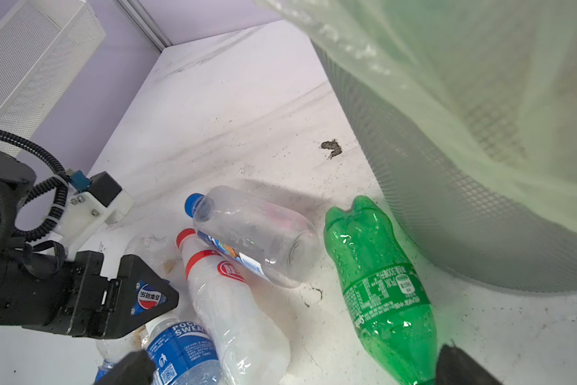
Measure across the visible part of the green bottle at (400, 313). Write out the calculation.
Actual size ~ 5.6 cm
Opposite edges: (356, 332), (429, 301)
Size in the image = sqrt((429 - 356)**2 + (332 - 301)**2) = 79 px
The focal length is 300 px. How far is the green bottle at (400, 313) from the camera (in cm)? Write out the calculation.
Depth = focal length * actual size / size in the image = 300 * 5.6 / 79 = 21.3 cm
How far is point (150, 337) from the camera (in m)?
0.297
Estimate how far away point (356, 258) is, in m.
0.242
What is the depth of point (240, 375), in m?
0.240
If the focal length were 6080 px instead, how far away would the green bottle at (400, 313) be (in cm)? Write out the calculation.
Depth = focal length * actual size / size in the image = 6080 * 5.6 / 79 = 431.0 cm
